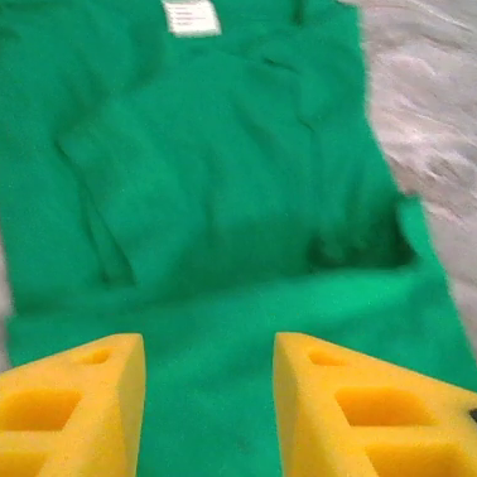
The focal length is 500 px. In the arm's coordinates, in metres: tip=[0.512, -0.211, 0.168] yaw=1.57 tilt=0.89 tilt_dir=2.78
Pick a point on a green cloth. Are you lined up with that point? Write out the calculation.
Green cloth: pixel (197, 196)
Going straight down, the gripper lands at: (76, 364)
Gap right in the picture ≈ 0.053 m
Gap up in the picture ≈ 0.082 m
Picture right, in the arm's axes = (cos(yaw), sin(yaw)) = (cos(1.57), sin(1.57)) = (0.001, 1.000)
Picture up, in the arm's axes = (-sin(yaw), cos(yaw)) = (-1.000, 0.001)
Move = gap right · picture right + gap up · picture up = 0.053 · (0.001, 1.000) + 0.082 · (-1.000, 0.001) = (-0.082, 0.053) m
Goal = tip + move = (0.512, -0.211) + (-0.082, 0.053) = (0.430, -0.158) m
Length of the move = √((-0.082)² + 0.053²) = 0.098 m
Lined up (within 0.02 m)? 0.098 ≥ 0.02, so no
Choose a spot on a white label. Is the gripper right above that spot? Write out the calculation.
White label: pixel (191, 17)
Going straight down, the gripper lands at: (76, 364)
Gap right in the picture ≈ 0.050 m
Gap up in the picture ≈ 0.196 m
Picture right, in the arm's axes = (cos(yaw), sin(yaw)) = (cos(1.57), sin(1.57)) = (0.001, 1.000)
Picture up, in the arm's axes = (-sin(yaw), cos(yaw)) = (-1.000, 0.001)
Move = gap right · picture right + gap up · picture up = 0.050 · (0.001, 1.000) + 0.196 · (-1.000, 0.001) = (-0.196, 0.050) m
Goal = tip + move = (0.512, -0.211) + (-0.196, 0.050) = (0.316, -0.161) m
Length of the move = √((-0.196)² + 0.050²) = 0.202 m
Lined up (within 0.02 m)? 0.202 ≥ 0.02, so no
